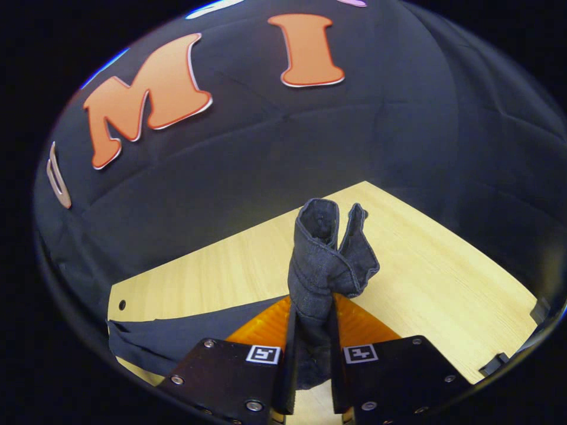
(1) From this vantage point, how far off is point x=293, y=128?
Solution: 15.7 in.
(2) i need the depth for point x=436, y=101
Solution: 14.2 in.
(3) How far is point x=299, y=159 from me, looking through this camera?
Solution: 17.9 in.
(4) how far away is point x=297, y=83 from point x=227, y=160
Solution: 10.1 in.
